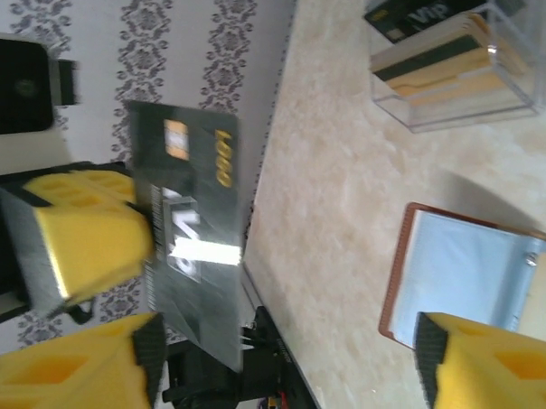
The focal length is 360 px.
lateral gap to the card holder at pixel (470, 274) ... Right: 11.5 cm.
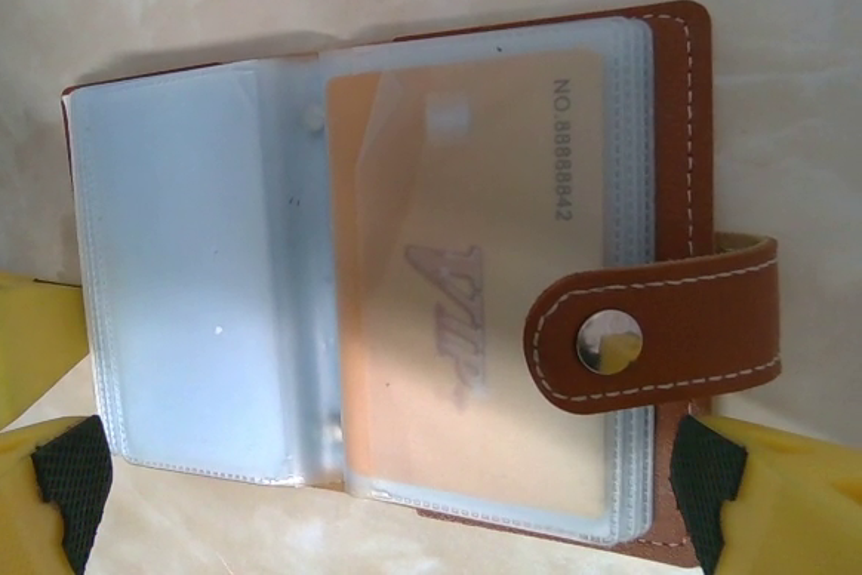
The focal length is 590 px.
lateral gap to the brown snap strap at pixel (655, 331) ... Right: 3.9 cm.
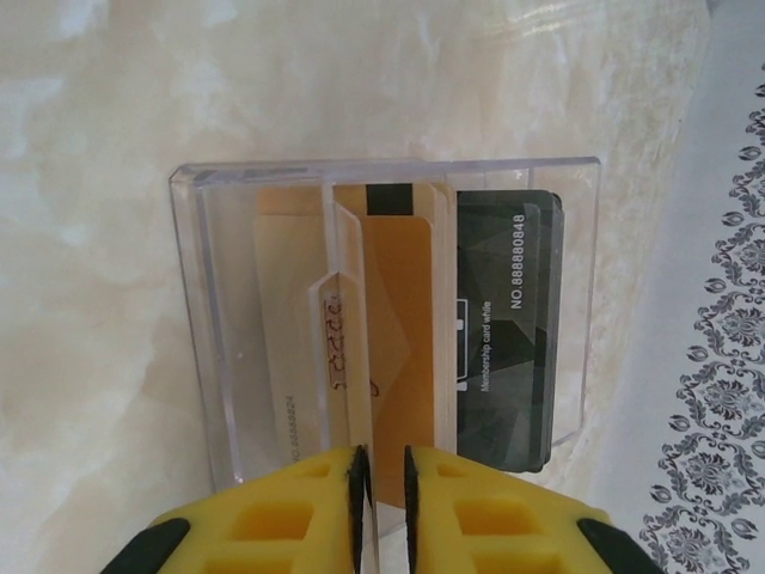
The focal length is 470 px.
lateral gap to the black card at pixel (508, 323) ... Right: 3.6 cm.
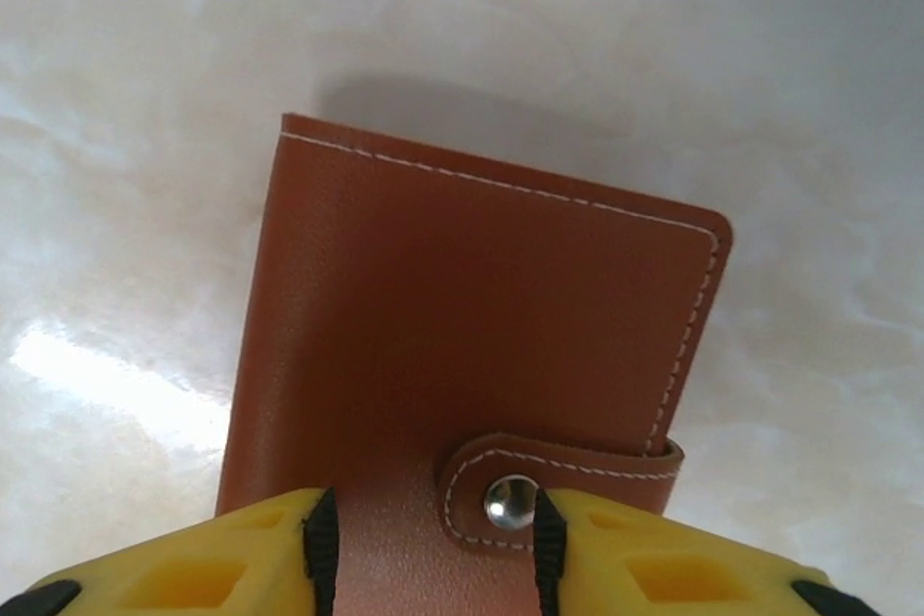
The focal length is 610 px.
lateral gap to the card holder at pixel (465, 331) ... Right: 0.4 cm.
